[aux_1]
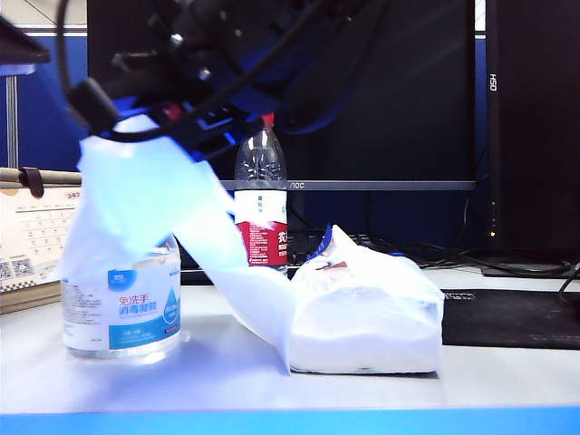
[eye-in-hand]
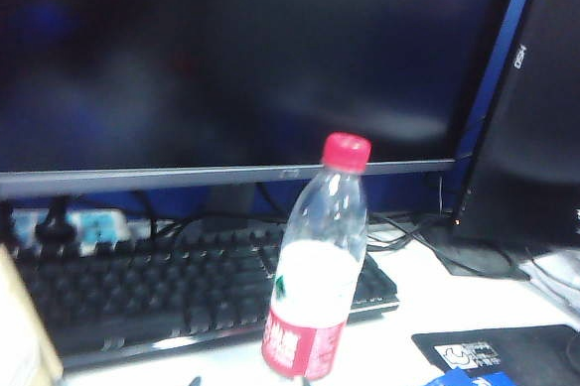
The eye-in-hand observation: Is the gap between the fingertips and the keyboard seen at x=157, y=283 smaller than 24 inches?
Yep
